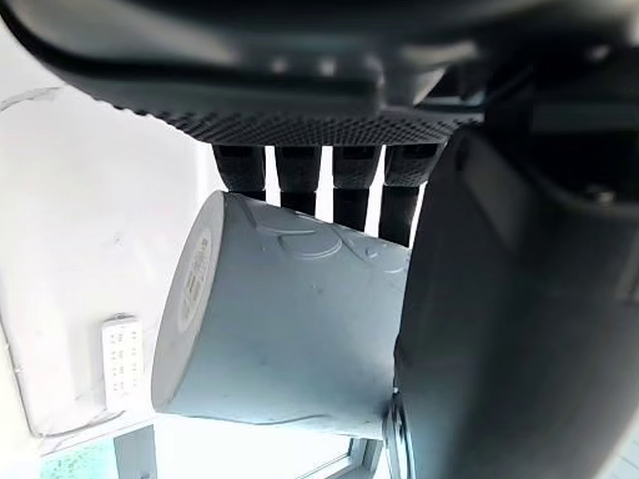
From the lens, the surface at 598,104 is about 4.9cm away.
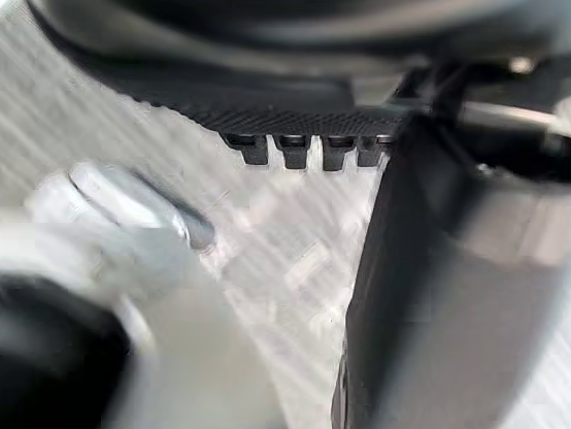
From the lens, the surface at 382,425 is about 6.6cm away.
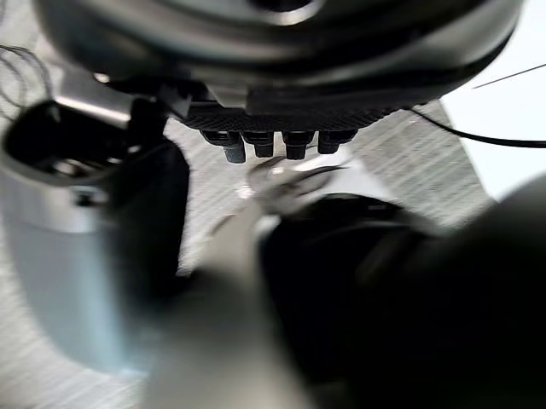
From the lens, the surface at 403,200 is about 69.0cm away.
